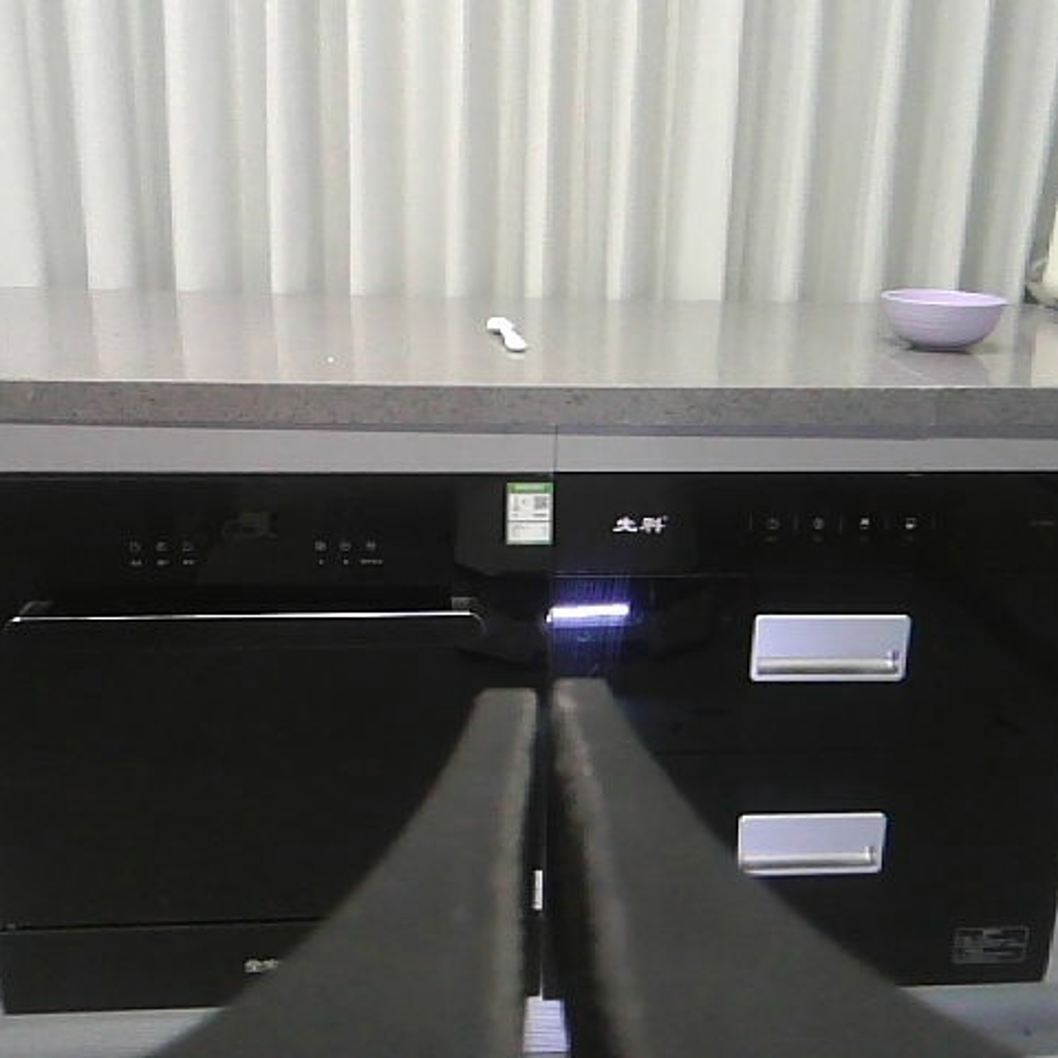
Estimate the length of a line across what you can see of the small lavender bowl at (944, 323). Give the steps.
Physical size ≈ 6.9 cm
Edges: (944, 289), (944, 349)
Apparent size = 349 − 289 = 60 px
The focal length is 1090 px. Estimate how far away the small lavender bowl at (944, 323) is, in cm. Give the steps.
Distance = focal length × physical size ÷ apparent size = 1090 × 6.9 ÷ 60 = 125.3 cm
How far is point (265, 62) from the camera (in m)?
1.550
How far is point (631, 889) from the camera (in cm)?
8.0
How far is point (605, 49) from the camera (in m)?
1.516
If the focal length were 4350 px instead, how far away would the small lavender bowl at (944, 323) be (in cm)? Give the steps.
Distance = focal length × physical size ÷ apparent size = 4350 × 6.9 ÷ 60 = 500.2 cm
